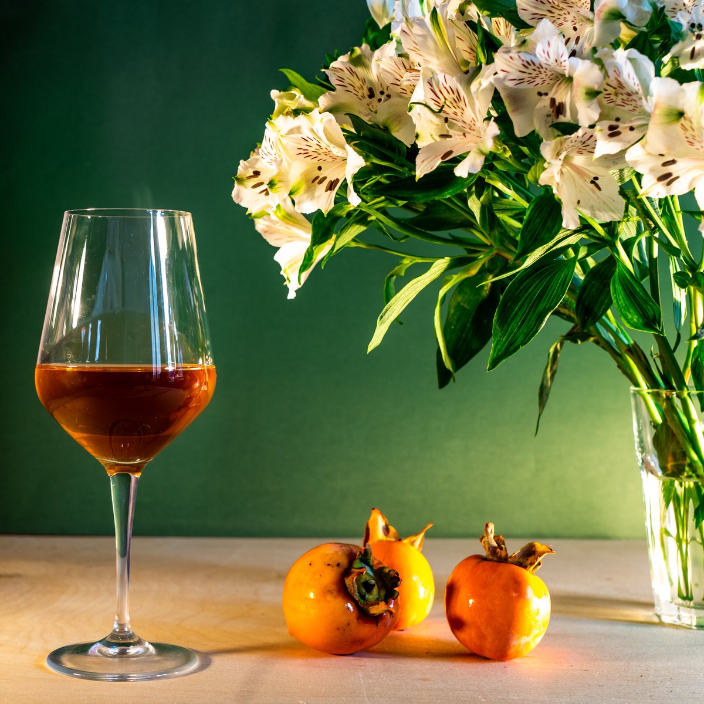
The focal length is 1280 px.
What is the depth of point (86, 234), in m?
0.609
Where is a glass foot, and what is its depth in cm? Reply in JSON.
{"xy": [122, 661], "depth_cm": 60.5}
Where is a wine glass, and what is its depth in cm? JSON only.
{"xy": [126, 384], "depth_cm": 59.9}
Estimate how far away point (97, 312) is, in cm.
60.3
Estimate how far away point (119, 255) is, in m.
0.607
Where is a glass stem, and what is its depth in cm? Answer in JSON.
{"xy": [122, 550], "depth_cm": 61.2}
